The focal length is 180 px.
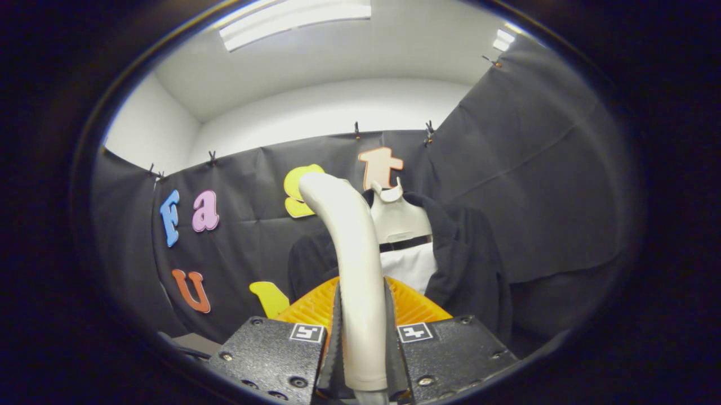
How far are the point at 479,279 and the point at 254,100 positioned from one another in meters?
1.824

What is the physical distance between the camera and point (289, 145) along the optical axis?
785 mm

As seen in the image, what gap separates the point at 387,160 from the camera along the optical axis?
757 mm

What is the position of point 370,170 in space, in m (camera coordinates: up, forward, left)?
(0.161, 0.739, -0.022)

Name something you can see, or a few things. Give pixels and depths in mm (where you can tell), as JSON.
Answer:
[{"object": "dark jacket", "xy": [467, 264], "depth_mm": 232}, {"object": "pale mannequin torso", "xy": [397, 216], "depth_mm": 295}, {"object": "white inner garment", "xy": [414, 266], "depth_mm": 250}, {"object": "grey ledge", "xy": [194, 342]}, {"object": "garment steamer", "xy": [348, 248], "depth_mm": 114}]

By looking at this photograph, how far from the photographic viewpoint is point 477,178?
1.619ft

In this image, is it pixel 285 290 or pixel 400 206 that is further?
pixel 285 290

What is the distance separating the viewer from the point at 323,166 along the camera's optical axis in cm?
76.0

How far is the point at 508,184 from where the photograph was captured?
0.379 meters

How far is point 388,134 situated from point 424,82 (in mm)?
1058

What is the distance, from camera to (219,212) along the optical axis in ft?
2.128

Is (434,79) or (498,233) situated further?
(434,79)

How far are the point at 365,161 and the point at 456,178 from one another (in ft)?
1.247

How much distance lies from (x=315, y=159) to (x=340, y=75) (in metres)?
1.117

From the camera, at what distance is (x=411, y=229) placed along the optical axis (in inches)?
11.25

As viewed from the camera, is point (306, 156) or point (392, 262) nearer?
point (392, 262)

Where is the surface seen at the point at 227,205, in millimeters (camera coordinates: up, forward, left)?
(-8, 664, 642)

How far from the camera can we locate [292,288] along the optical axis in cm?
28.2
